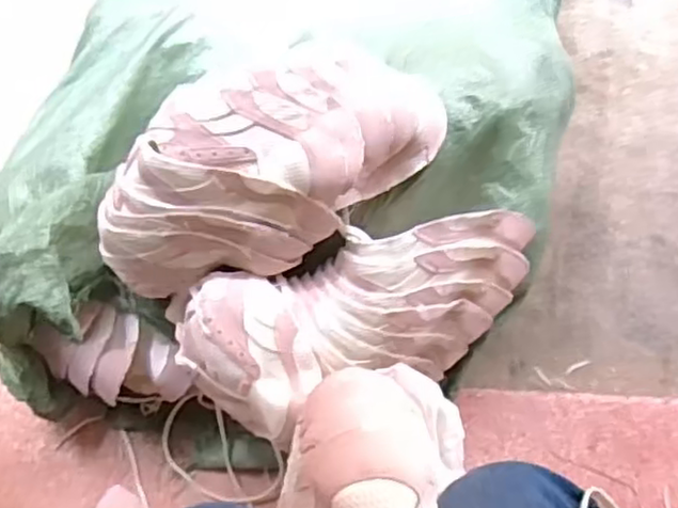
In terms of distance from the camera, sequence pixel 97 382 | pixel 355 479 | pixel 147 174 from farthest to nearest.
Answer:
pixel 97 382 → pixel 147 174 → pixel 355 479

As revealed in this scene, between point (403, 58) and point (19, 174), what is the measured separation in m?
0.482

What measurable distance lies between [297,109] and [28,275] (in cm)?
32.3

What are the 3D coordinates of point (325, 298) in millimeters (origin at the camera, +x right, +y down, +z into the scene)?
(-14, 47, 773)

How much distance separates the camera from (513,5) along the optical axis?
0.921m

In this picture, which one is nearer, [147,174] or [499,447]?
[147,174]

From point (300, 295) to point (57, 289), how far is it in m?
0.251

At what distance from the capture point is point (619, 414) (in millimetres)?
922

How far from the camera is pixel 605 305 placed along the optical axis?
1019 millimetres

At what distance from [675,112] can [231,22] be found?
75.3 cm

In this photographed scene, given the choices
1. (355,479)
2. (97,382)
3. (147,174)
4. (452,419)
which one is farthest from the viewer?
(97,382)

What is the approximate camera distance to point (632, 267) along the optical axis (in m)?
1.025

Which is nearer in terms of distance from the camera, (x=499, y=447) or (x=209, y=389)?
(x=209, y=389)

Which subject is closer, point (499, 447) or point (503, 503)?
point (503, 503)

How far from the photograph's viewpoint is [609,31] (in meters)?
1.273

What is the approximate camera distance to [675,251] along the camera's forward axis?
3.379 feet

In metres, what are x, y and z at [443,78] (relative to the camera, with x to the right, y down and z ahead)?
(0.122, -0.204, 0.834)

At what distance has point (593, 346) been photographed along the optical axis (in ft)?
3.195

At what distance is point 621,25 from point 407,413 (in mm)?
1067

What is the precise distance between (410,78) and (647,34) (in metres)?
0.732

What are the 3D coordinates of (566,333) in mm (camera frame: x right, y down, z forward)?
(313, 109, 990)

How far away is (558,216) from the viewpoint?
1.048 m

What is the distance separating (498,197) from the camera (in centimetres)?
85.1
